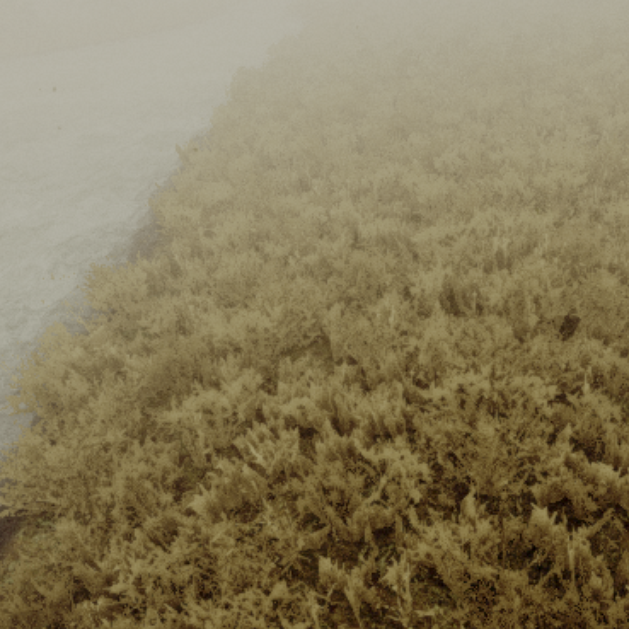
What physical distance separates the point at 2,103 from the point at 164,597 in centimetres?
1977

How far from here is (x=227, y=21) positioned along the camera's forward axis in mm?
29642

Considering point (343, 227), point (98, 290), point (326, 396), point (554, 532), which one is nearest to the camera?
point (554, 532)

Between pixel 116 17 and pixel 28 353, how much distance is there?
3002 cm

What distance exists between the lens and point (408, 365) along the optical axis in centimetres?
486

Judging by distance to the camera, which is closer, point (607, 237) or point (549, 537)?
point (549, 537)

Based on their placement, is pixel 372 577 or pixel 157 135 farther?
pixel 157 135

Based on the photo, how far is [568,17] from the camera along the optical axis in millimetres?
16398

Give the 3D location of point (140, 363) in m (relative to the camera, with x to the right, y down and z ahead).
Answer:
(-1.53, 0.45, 5.24)

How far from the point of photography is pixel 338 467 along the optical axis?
380 cm

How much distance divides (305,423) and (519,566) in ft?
6.56

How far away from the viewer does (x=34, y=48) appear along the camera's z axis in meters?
27.5

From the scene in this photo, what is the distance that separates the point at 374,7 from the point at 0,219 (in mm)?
18452

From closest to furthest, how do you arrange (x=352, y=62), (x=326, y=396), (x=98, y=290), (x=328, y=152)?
(x=326, y=396), (x=98, y=290), (x=328, y=152), (x=352, y=62)

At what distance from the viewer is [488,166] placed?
7.64m

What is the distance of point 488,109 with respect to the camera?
9.91 m

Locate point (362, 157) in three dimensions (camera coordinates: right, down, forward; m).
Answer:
(0.83, -2.53, 8.83)

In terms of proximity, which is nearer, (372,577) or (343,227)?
(372,577)

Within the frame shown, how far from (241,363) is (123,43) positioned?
26665 mm

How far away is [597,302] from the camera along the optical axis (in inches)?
176

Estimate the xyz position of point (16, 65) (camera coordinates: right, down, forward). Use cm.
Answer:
(-1217, -1040, 2509)

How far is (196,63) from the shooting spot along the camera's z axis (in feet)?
69.3

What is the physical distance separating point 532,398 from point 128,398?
351cm
